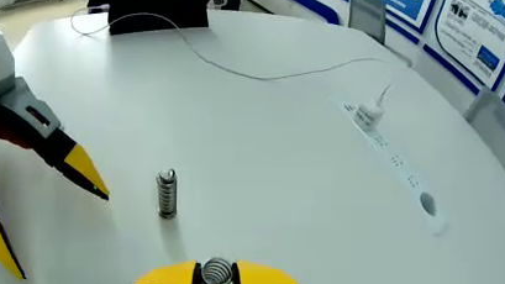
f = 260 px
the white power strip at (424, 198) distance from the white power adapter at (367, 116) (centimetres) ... 16
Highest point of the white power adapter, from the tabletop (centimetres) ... 4
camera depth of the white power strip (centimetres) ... 28
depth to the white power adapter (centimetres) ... 35
